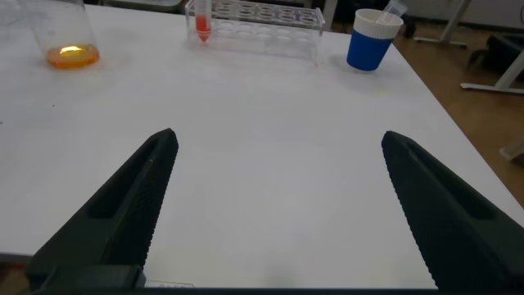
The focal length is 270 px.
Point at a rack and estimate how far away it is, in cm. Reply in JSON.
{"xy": [255, 16], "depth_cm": 47.5}
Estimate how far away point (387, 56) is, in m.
0.551
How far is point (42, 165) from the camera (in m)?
0.275
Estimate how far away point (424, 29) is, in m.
3.019
